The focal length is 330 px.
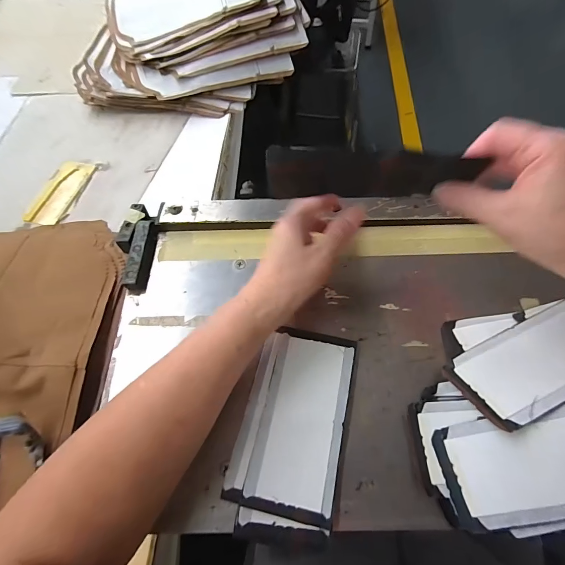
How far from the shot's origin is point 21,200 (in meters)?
0.587

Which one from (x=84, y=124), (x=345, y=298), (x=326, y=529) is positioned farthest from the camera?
(x=84, y=124)

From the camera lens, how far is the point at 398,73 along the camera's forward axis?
80.41 inches

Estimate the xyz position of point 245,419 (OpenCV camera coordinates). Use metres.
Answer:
(-0.031, 0.117, 0.282)

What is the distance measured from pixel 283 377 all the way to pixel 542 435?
0.655ft

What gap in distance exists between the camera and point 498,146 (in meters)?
0.233

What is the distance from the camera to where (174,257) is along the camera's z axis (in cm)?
37.2

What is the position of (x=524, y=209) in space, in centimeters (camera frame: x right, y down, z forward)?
(15.6, -4.7, 21.3)

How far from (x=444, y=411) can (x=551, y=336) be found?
0.119 meters

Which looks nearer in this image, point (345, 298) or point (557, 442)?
point (557, 442)

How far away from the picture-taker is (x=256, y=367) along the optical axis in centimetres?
30.3

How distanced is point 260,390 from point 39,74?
0.960 metres

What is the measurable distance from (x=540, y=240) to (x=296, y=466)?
0.239 m

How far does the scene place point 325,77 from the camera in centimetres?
139.0

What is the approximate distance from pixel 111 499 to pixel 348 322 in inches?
8.98

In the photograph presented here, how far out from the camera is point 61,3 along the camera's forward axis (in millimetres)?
982

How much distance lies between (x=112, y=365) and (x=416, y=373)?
28.1 cm

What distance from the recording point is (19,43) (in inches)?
35.65

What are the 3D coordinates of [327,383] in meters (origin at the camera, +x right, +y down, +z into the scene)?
(0.040, 0.090, 0.291)

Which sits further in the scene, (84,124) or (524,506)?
(84,124)

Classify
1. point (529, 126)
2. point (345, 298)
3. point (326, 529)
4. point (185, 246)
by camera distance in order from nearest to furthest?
point (529, 126) → point (326, 529) → point (345, 298) → point (185, 246)

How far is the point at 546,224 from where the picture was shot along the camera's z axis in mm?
208

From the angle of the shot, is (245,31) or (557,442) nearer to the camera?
(557,442)
